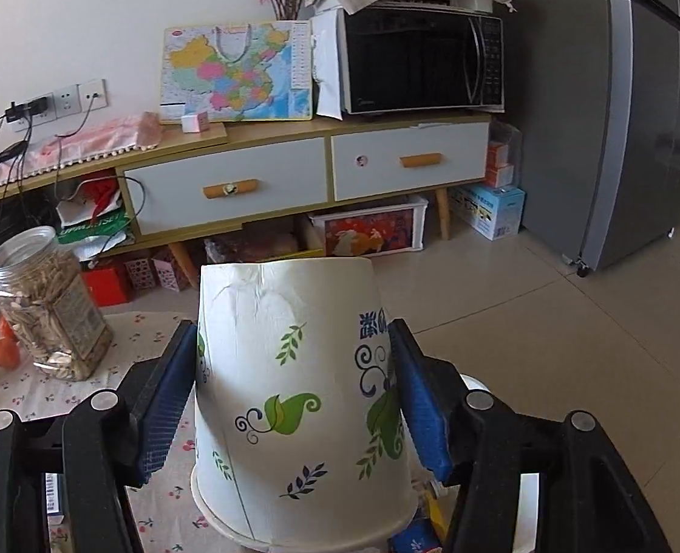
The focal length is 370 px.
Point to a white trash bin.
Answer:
(526, 512)

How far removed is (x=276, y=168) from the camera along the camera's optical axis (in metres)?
0.830

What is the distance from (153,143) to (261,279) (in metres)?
0.812

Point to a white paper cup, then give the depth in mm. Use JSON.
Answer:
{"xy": [301, 402], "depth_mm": 91}

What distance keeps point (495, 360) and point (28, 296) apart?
32.04 inches

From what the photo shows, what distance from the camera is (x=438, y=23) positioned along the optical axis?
27.90 inches

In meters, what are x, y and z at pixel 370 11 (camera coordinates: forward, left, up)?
(0.650, -0.082, 0.554)

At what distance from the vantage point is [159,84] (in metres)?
0.860

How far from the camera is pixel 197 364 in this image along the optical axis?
106mm

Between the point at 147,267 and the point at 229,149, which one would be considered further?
the point at 147,267

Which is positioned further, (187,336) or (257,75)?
(257,75)

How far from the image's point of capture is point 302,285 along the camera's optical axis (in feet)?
0.323

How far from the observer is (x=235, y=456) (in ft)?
0.300

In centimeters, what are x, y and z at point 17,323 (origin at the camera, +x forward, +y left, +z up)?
(27.8, 32.7, -6.1)

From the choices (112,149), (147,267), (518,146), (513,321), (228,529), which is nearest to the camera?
(228,529)

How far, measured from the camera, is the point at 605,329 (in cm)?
77.8

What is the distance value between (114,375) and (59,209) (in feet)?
2.253

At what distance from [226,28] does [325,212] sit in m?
0.583

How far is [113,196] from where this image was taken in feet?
2.598
